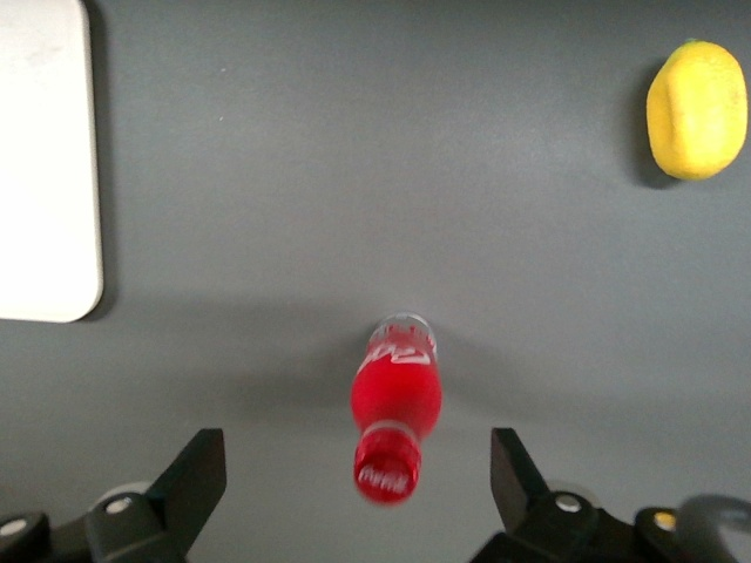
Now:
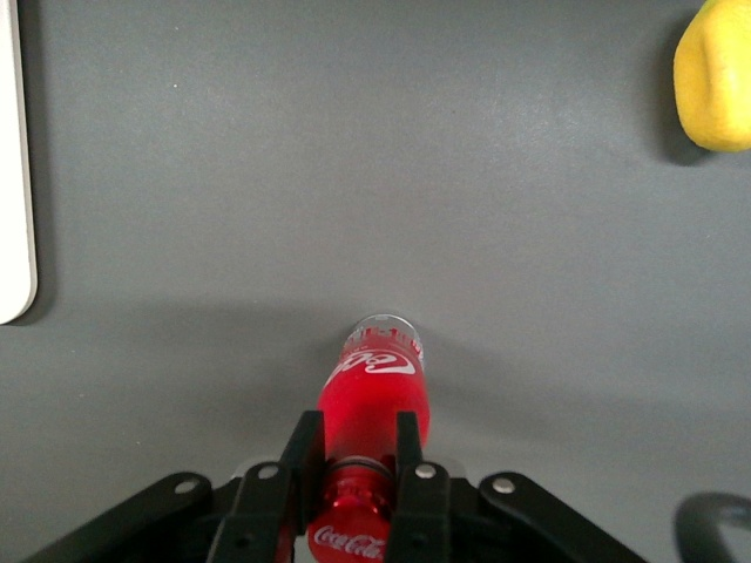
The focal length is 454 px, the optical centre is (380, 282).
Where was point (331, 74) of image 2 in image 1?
[355, 109]
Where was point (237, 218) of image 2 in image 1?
[274, 231]
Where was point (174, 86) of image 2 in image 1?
[220, 118]
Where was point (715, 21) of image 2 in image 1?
[676, 74]
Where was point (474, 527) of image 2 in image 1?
on the gripper
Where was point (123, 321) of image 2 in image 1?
[175, 319]
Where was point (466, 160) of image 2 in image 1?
[470, 183]
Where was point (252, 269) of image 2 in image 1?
[286, 274]
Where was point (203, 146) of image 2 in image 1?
[245, 169]
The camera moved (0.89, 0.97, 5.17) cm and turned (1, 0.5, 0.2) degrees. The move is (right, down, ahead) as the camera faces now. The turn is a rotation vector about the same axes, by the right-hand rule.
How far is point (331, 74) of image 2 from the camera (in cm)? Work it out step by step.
Match in image 1: (355, 109)
Lens distortion: small
With the camera's turn undone = (355, 109) rotated by (-1, -0.5, -0.2) degrees = (351, 118)
Shift in y = 118 − 74 = 44 px
Pixels from centre = 118 − 282 = -164 px
Depth = (focal length × move down − pixels from centre × move ahead) / shift = (454 × 0.97 − (-164) × 5.17) / 44 = (440.38 − (-847.88)) / 44 = 1288.26 / 44 = 29.3 cm
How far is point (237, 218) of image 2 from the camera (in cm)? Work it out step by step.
Match in image 1: (274, 231)
Lens distortion: small
With the camera's turn undone = (274, 231) rotated by (-1, -0.5, -0.2) degrees = (270, 239)
Shift in x = 270 − 237 = 33 px
Pixels from centre = 270 − 380 = -110 px
Depth = (focal length × move right − pixels from centre × move ahead) / shift = (454 × 0.89 − (-110) × 5.17) / 33 = (404.06 − (-568.7)) / 33 = 972.76 / 33 = 29.5 cm
